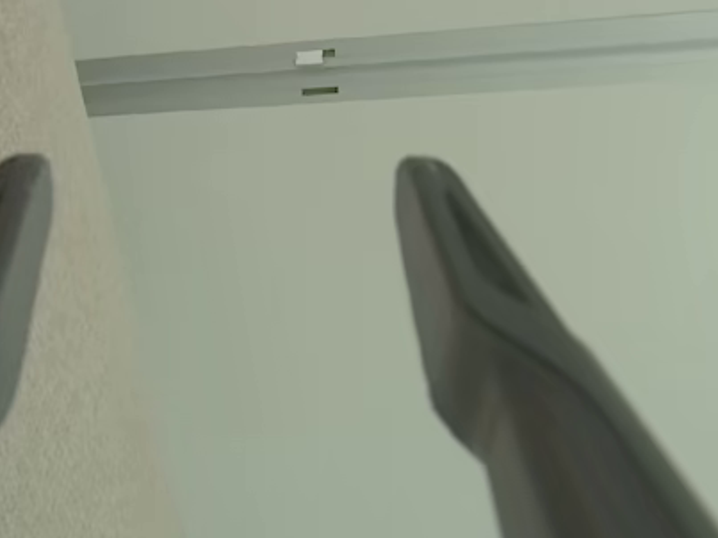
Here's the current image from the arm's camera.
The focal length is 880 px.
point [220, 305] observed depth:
90.1 centimeters.
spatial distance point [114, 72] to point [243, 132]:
12.7 centimeters.
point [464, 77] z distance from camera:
74.4 centimeters.
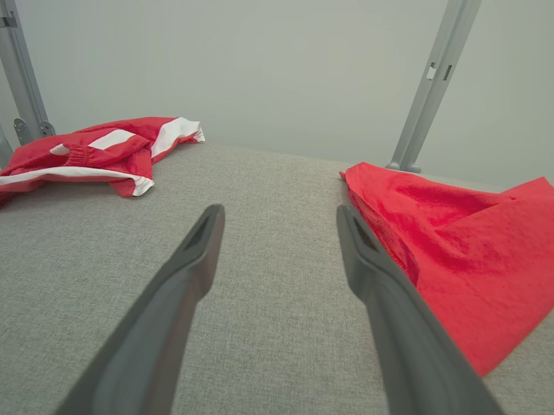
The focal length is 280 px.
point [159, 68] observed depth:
59.5 centimeters.
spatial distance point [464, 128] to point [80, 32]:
88.2 centimeters.
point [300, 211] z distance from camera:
30.4 centimeters.
